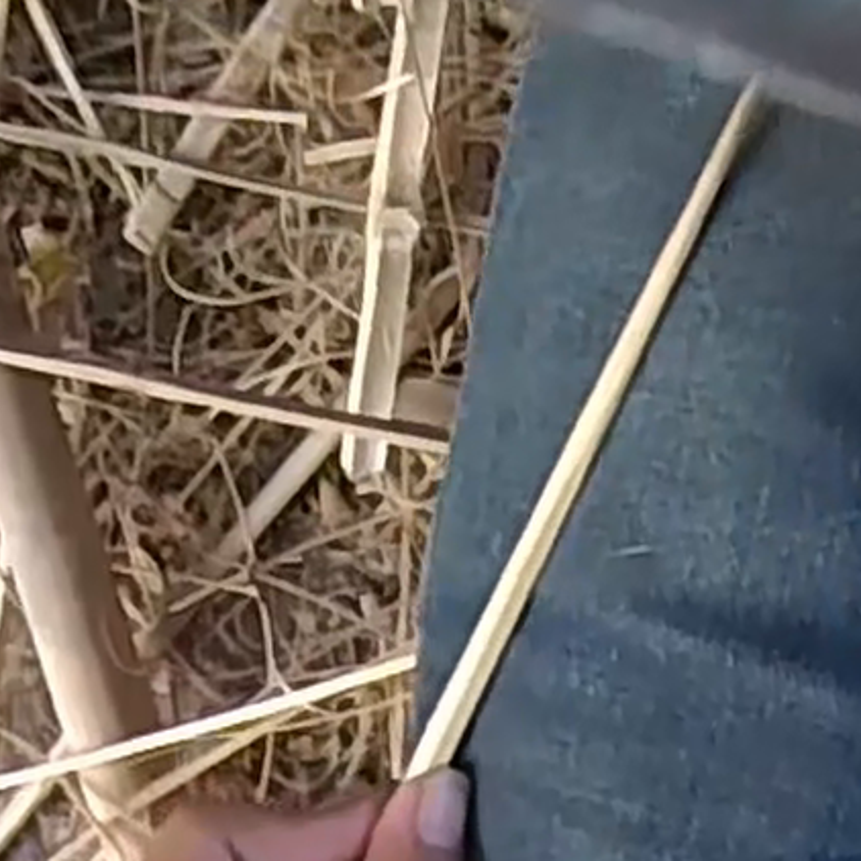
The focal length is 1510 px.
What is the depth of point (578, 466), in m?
0.305
